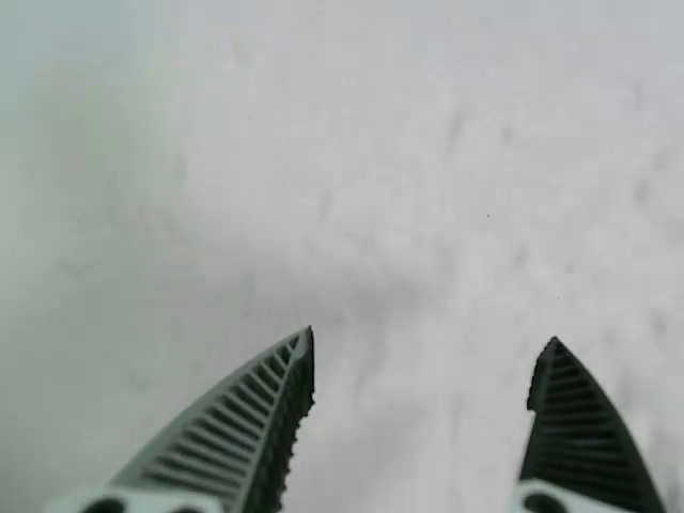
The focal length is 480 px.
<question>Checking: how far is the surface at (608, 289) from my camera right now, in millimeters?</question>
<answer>150 millimeters.</answer>
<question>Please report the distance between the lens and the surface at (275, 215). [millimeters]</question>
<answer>160 millimeters.</answer>
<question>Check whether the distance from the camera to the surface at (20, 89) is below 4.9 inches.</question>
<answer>No.</answer>
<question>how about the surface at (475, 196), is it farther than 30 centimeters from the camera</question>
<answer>No.</answer>
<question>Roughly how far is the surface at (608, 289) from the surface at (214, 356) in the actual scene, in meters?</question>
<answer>0.125 meters.</answer>
